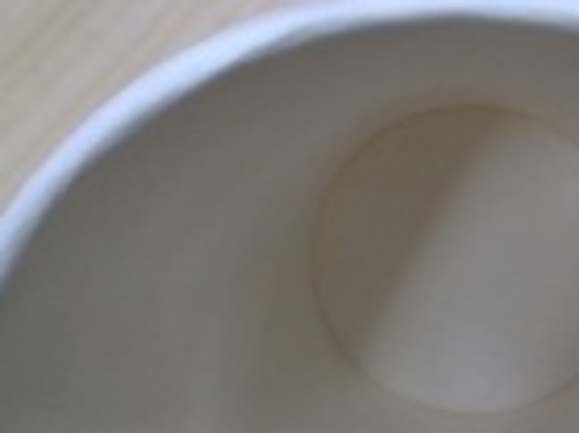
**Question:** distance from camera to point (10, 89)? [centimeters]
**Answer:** 20.9 centimeters or so.

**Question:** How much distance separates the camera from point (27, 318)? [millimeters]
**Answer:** Around 75 millimeters.

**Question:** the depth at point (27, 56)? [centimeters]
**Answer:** I'd say 21.1 centimeters.

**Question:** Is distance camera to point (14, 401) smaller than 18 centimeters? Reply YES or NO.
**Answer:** YES

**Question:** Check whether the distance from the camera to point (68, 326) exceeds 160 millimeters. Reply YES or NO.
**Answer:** NO

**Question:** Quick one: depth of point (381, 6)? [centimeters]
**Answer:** It's about 6.1 centimeters away.

